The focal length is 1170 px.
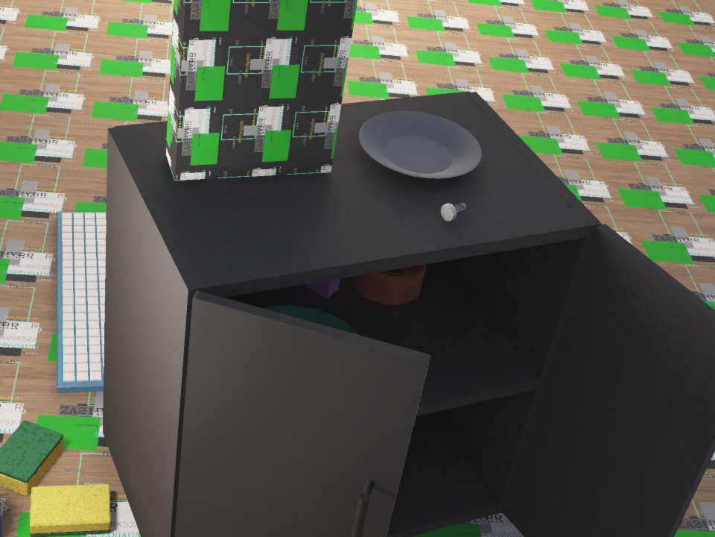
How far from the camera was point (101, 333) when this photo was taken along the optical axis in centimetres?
178.0

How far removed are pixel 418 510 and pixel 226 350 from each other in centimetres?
54.6

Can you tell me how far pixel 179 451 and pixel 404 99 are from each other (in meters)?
0.538

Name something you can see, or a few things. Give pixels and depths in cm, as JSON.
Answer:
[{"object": "bolt", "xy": [451, 211], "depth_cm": 128.4}, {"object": "sponge", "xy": [70, 510], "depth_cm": 149.9}]

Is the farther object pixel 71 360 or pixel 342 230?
pixel 71 360

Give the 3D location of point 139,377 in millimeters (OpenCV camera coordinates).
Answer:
(-258, 129, 1384)

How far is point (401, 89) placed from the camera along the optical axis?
2565 millimetres

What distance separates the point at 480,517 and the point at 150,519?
46.3cm

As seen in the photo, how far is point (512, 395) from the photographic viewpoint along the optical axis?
5.058 ft

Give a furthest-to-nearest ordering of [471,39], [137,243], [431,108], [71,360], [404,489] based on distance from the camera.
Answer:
1. [471,39]
2. [71,360]
3. [404,489]
4. [431,108]
5. [137,243]

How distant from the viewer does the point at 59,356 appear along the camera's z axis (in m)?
1.733

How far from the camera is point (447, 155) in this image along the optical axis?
1398 millimetres

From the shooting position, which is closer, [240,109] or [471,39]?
[240,109]

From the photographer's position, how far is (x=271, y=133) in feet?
4.197

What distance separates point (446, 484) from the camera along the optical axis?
163.9 centimetres

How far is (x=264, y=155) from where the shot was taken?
1.295 m

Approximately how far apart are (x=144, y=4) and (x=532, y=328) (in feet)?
5.207

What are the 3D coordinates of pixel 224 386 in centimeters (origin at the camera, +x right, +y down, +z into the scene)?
(-13.5, 12.0, 118.6)
